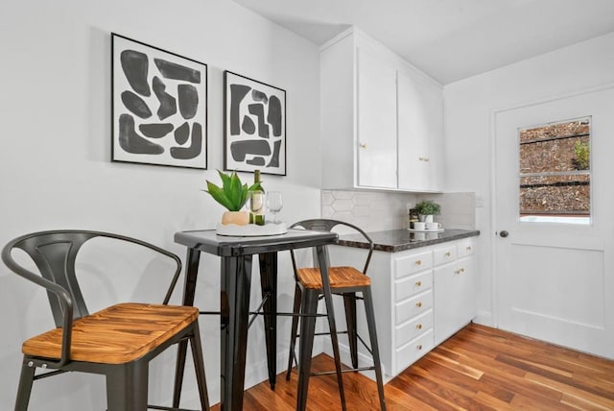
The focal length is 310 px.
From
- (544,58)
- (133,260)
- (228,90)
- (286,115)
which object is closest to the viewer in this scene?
(133,260)

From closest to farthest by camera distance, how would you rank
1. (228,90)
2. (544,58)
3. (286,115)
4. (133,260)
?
1. (133,260)
2. (228,90)
3. (286,115)
4. (544,58)

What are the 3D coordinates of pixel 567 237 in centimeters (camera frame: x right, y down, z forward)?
(212, 26, 254)

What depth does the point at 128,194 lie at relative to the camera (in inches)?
60.2

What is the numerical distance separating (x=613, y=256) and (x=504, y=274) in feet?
2.52

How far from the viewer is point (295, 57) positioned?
2.30 meters

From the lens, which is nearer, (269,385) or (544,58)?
(269,385)

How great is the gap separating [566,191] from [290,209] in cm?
225

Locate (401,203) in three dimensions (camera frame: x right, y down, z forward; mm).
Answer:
(992, -25, 3277)

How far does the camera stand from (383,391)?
68.6 inches

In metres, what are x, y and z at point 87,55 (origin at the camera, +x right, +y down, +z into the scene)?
(-1.00, -0.69, 1.42)

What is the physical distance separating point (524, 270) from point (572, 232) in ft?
1.59

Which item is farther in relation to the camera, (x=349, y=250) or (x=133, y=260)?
(x=349, y=250)

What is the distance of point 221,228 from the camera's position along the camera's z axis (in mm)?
1368

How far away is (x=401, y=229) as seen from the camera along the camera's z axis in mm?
3225

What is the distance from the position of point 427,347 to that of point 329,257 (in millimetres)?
957

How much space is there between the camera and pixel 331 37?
234 centimetres

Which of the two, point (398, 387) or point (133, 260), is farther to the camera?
point (398, 387)

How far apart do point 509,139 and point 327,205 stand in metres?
1.81

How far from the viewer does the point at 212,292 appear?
1.84 metres

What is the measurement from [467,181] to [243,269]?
2.72 m

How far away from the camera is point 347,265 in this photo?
2.29 metres

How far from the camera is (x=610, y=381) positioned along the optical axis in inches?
79.9
